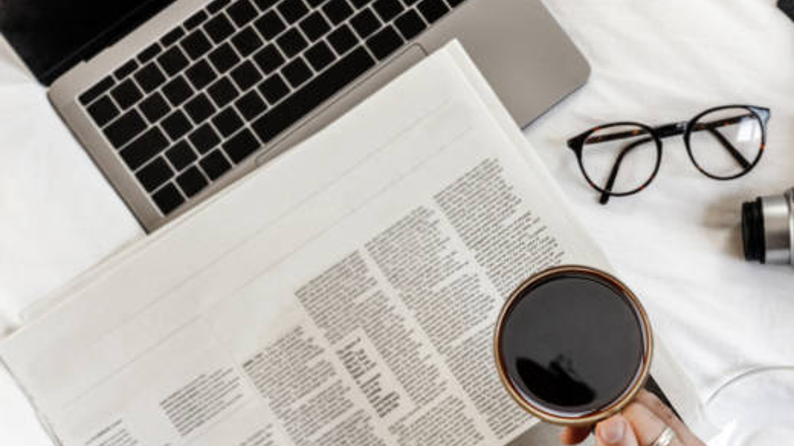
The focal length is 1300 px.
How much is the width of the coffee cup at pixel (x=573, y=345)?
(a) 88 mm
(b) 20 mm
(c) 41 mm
a
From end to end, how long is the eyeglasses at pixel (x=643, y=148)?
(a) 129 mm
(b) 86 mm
a
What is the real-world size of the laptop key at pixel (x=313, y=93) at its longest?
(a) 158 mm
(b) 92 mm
b
